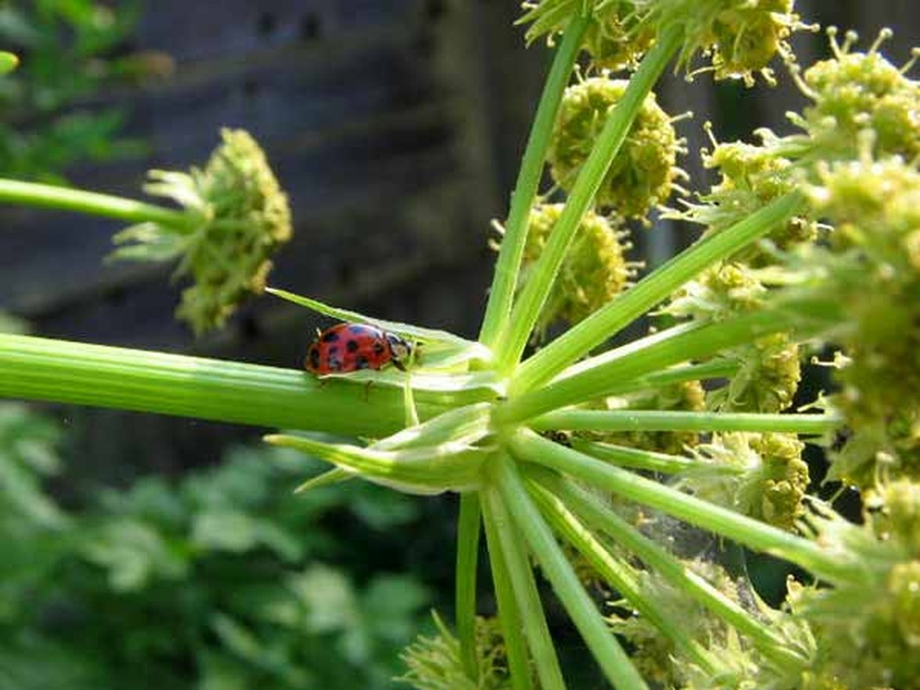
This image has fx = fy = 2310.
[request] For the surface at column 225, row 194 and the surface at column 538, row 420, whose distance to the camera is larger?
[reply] surface at column 225, row 194
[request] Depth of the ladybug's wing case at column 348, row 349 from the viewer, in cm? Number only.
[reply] 14.5
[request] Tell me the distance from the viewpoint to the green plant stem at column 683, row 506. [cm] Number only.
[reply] 13.3
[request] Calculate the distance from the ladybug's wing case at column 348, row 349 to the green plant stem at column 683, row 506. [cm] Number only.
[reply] 2.5
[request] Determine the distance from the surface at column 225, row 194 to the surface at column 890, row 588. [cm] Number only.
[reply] 9.3
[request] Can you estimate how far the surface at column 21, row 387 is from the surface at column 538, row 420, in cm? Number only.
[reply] 3.2
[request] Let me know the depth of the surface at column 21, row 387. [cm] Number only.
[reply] 13.6
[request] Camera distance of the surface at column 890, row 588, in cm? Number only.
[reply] 12.5
